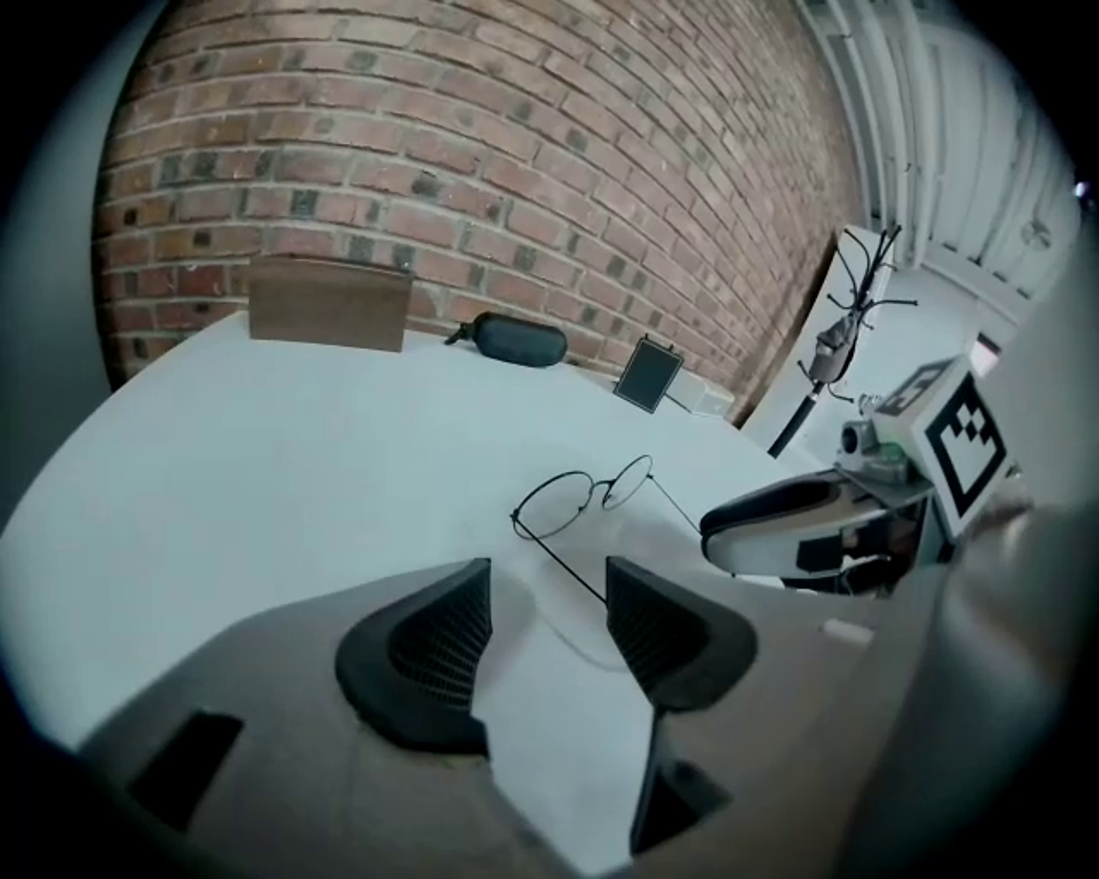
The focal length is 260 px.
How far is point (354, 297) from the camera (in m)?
0.233
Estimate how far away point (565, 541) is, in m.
0.169
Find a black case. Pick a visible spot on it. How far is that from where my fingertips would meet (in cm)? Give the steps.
Where the fingertips would meet: at (568, 552), depth ≈ 11.0 cm
Black case: at (502, 337), depth ≈ 37.5 cm
Ahead = object depth − fingertip depth = 37.5 − 11.0 = 26.5 cm
Right of the fingertips ≈ -8.1 cm
Down from the fingertips ≈ -20.0 cm
Distance = √(ahead² + right² + down²) = √(26.5² + (-8.1)² + (-20.0)²) = 34.2 cm
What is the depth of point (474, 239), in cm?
34.7
